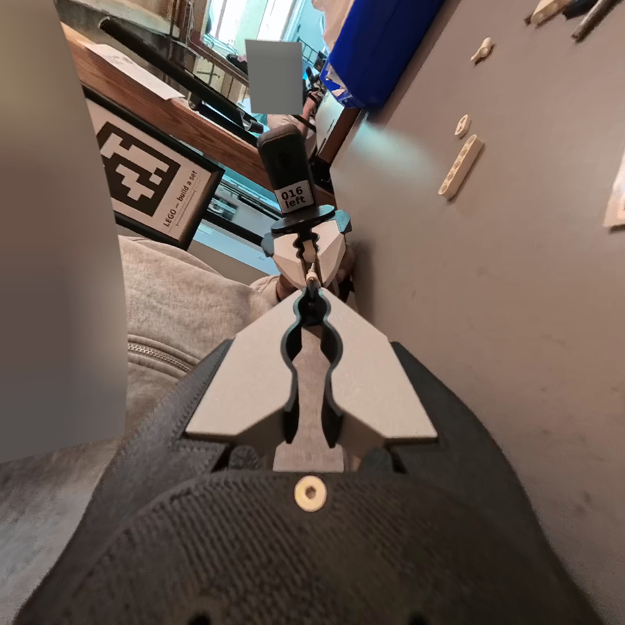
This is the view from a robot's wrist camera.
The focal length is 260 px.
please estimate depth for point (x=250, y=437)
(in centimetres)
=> It's roughly 6.5 centimetres from the lens.
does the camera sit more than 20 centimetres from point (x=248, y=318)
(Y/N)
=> Y
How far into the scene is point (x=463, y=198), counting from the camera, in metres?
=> Roughly 0.166 metres from the viewpoint.
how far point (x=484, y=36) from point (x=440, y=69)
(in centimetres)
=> About 5.7 centimetres.
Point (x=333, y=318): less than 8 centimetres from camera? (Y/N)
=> N
